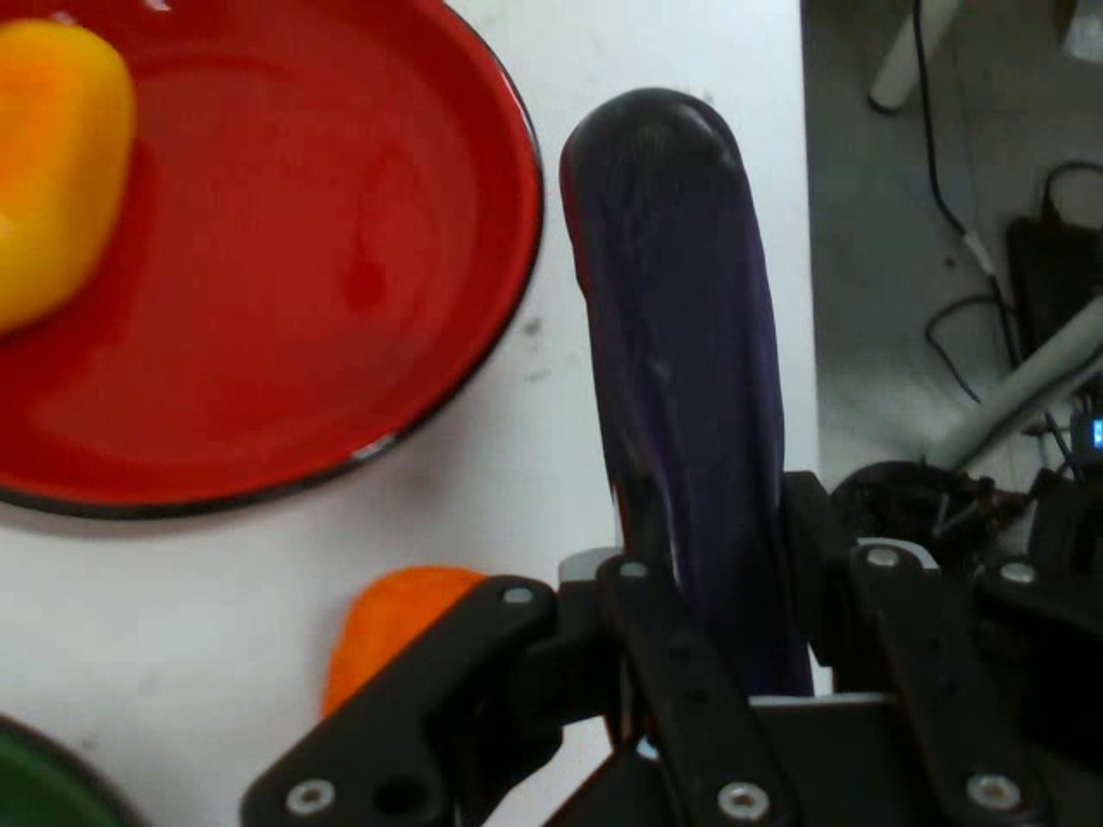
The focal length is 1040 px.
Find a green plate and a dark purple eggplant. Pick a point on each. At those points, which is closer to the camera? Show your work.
Green plate: pixel (43, 781), depth ~ 24.9 cm
Dark purple eggplant: pixel (688, 362), depth ~ 18.2 cm
Comparison: 18.2 < 24.9
Closer: dark purple eggplant
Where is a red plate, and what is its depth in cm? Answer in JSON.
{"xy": [278, 259], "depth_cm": 36.0}
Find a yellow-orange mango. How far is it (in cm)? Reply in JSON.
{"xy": [50, 155], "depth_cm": 31.3}
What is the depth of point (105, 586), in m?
0.30
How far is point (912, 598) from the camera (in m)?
0.13
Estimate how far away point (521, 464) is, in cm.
34.3
